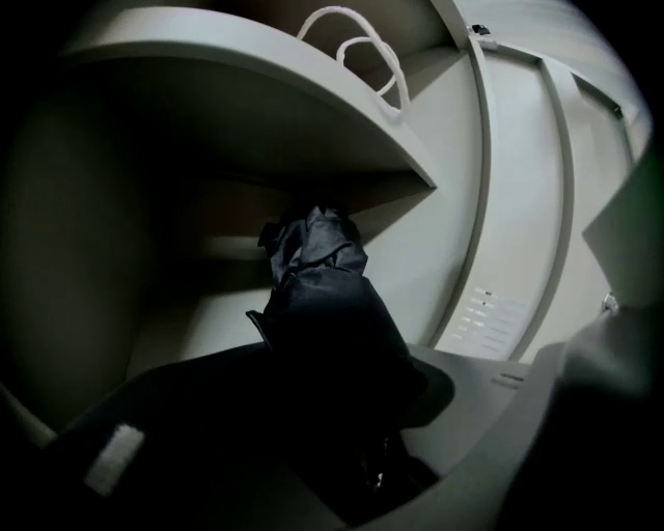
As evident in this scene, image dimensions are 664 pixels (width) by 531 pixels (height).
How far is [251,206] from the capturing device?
0.330 m

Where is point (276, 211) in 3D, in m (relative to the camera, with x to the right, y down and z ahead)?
(-0.136, -0.131, 0.362)

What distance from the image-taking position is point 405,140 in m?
0.092

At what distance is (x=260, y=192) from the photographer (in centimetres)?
33.0

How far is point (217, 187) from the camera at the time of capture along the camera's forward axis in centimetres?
27.5

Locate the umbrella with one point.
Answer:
(321, 296)

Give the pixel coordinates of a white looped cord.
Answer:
(358,50)

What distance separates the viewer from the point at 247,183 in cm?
30.4

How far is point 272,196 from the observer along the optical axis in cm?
34.8

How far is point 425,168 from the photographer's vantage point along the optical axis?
0.117 metres

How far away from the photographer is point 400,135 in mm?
87
